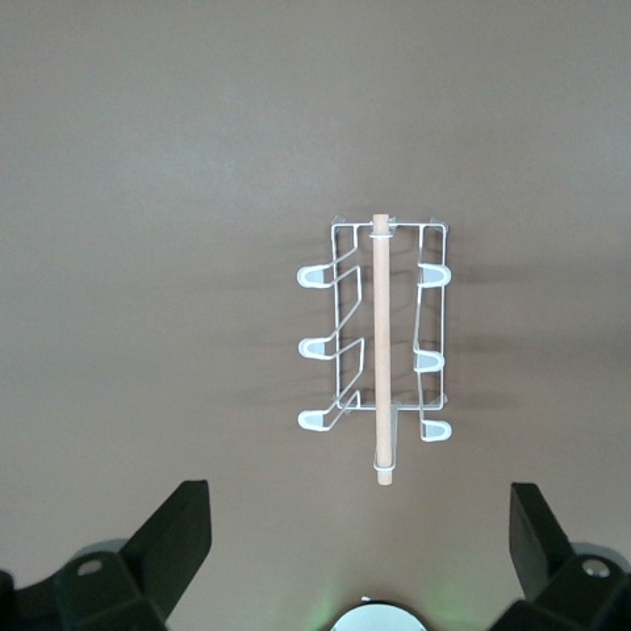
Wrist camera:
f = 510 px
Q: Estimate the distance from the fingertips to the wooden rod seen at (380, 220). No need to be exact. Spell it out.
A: Two hundred ninety-nine millimetres
